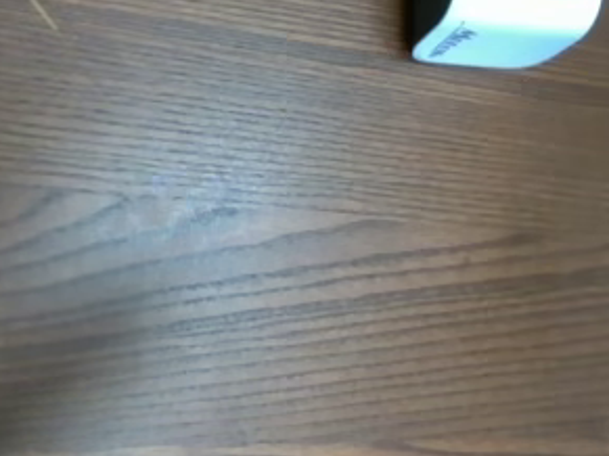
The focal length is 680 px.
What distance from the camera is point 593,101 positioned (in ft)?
1.417

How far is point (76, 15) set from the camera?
1.056 feet

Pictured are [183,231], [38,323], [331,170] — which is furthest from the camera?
[331,170]

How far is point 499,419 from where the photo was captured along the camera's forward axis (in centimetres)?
39.7

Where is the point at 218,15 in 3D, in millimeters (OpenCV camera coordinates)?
(-44, -109, 347)

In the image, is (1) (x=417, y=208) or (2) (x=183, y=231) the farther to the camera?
(1) (x=417, y=208)

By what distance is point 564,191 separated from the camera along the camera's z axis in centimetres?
42.1

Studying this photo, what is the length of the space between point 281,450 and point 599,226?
24.2cm

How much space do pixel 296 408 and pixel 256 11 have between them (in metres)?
0.208

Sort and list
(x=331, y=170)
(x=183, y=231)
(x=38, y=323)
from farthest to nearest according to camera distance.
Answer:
(x=331, y=170) > (x=183, y=231) > (x=38, y=323)

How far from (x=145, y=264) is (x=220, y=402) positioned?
7.9cm

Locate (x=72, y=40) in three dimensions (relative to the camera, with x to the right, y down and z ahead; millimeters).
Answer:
(-111, -90, 321)

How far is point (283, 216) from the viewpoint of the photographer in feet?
1.165

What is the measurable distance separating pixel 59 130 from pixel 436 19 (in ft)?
0.636

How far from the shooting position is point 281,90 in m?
0.358

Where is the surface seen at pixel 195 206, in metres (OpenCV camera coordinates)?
(-0.055, -0.011, 0.339)

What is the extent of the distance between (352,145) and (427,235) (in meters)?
0.067

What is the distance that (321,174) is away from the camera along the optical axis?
0.364m

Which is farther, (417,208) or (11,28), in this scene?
(417,208)

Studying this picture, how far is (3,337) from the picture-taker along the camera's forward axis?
305mm

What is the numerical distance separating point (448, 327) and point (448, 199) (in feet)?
0.238

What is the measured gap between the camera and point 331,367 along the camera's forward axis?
14.24 inches

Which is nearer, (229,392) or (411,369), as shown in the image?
(229,392)
